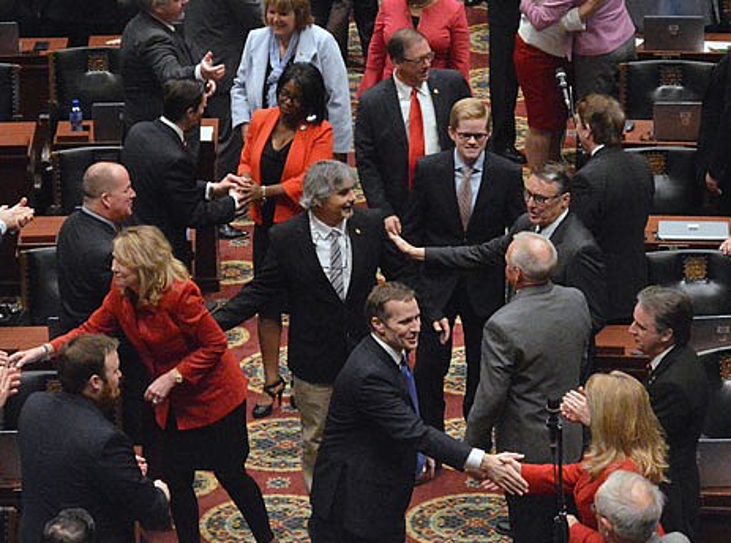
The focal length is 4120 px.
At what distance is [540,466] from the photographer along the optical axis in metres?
12.9

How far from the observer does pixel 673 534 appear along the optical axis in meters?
11.0

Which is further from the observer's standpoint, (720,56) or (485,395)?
(720,56)

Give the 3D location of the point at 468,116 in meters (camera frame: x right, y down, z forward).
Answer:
(0.39, -0.58, 15.45)

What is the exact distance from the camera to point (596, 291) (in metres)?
14.6

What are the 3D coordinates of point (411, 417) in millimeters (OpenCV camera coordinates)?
(141, 449, 12647)

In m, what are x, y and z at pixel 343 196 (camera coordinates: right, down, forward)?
(-0.08, -0.27, 14.65)

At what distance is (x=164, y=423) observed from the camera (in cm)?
1432

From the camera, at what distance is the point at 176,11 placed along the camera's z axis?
59.2ft

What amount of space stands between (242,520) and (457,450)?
10.4ft

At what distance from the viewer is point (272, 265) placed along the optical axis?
48.9 feet

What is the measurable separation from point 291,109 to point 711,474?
3010mm

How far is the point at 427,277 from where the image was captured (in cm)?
1573

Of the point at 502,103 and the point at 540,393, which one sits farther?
the point at 502,103

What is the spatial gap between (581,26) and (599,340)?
12.3 feet

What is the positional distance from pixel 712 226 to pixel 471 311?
1518 millimetres

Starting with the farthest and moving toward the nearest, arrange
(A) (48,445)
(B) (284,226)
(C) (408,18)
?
(C) (408,18) > (B) (284,226) > (A) (48,445)

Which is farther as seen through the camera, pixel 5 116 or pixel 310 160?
pixel 5 116

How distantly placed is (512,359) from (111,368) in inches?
63.1

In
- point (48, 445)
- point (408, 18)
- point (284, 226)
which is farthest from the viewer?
point (408, 18)

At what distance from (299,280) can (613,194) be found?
4.24ft

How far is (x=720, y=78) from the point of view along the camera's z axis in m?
17.5

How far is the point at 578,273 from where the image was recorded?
14.5m
